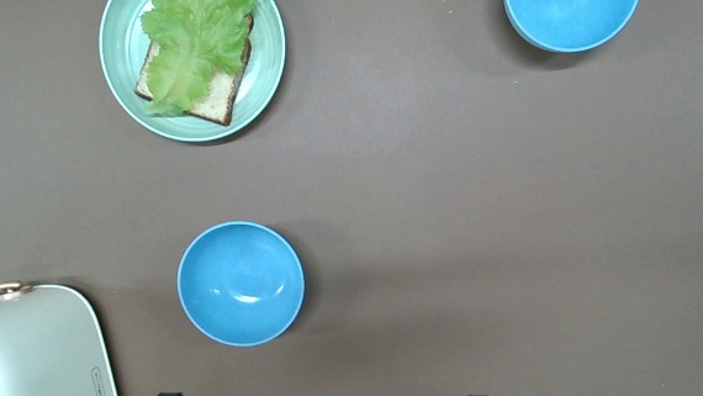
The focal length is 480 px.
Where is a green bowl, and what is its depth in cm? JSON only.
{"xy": [125, 41], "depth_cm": 52.2}
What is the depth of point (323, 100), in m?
0.535
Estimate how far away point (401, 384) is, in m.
0.568
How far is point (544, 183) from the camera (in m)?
0.539
